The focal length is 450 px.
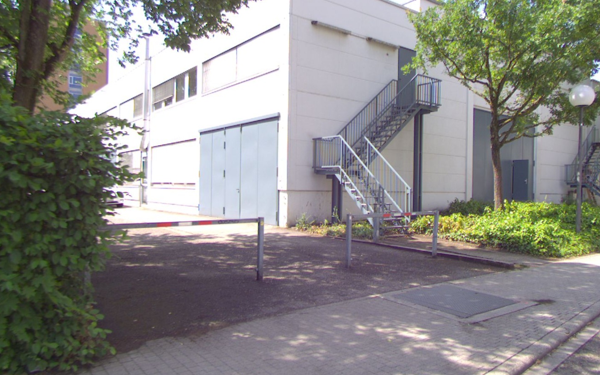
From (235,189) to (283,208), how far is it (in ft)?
9.75

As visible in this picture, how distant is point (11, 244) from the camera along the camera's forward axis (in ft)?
10.7

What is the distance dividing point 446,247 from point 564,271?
8.95 ft

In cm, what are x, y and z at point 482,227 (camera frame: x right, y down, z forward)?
(453, 96, 1134)

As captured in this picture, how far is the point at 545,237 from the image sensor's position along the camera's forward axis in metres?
9.95

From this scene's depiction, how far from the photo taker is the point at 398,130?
49.7ft

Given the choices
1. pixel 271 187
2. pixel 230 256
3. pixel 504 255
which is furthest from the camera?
pixel 271 187

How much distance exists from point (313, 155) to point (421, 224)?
4.02 meters

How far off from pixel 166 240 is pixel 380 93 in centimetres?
936

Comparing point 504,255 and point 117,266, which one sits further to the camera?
point 504,255

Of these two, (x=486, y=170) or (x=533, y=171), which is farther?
(x=533, y=171)

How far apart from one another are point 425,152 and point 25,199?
16.5m

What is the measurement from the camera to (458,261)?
8710 millimetres

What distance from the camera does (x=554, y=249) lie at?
9912 mm

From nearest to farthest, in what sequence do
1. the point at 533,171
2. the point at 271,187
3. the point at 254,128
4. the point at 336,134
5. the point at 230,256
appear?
the point at 230,256
the point at 336,134
the point at 271,187
the point at 254,128
the point at 533,171

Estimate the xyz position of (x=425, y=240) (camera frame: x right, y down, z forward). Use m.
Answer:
(3.06, 1.25, 11.17)

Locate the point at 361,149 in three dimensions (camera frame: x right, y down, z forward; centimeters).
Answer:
(191, -114, 1404)

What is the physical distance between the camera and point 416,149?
16.6 metres

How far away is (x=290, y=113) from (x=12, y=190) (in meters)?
11.0

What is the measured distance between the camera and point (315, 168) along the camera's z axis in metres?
14.2

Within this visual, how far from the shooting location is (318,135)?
14582 millimetres

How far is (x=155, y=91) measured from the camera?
23.9 metres

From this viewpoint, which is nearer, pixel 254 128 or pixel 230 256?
pixel 230 256
